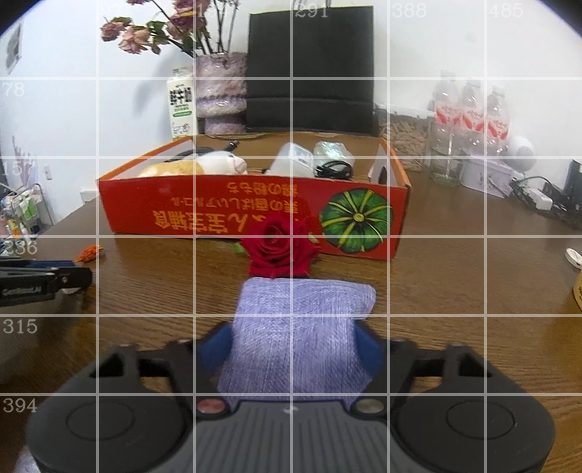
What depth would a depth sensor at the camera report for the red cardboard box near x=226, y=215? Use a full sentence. The photo places the red cardboard box near x=226, y=215 at a depth of 24 cm.
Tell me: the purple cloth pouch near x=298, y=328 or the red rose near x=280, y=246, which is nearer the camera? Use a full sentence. Of the red rose near x=280, y=246 and the purple cloth pouch near x=298, y=328, the one nearer the lens is the purple cloth pouch.
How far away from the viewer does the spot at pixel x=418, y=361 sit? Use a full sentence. From the lens, the spot at pixel x=418, y=361 is about 8 cm away.
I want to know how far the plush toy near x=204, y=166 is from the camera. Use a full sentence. The distance from the camera to the plush toy near x=204, y=166 is 28 cm.
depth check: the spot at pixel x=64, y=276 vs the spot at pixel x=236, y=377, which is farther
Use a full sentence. Of the spot at pixel x=64, y=276 and the spot at pixel x=236, y=377, the one with the larger depth is the spot at pixel x=64, y=276.
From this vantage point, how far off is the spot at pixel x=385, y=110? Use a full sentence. In this image, the depth of the spot at pixel x=385, y=110 is roughly 42 cm.
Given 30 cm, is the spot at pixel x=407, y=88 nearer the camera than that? No
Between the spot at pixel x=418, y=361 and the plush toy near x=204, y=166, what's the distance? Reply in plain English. Straight-line distance, the spot at pixel x=418, y=361 to the plush toy near x=204, y=166: 29 cm.
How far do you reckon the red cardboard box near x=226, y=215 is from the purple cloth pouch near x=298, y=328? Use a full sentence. The 3D distance between the red cardboard box near x=226, y=215 and the purple cloth pouch near x=298, y=328 comes to 14 cm.
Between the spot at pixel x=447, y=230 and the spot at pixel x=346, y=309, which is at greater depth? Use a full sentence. Between the spot at pixel x=447, y=230 and the spot at pixel x=346, y=309, the greater distance from the camera belongs to the spot at pixel x=447, y=230.
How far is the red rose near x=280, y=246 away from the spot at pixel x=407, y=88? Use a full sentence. As the crow flies, the red rose near x=280, y=246 to the spot at pixel x=407, y=88 is 52 cm.
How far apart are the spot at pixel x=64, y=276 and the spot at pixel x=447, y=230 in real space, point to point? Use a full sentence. The estimated distance from the spot at pixel x=447, y=230 to the spot at pixel x=64, y=276 is 39 cm.
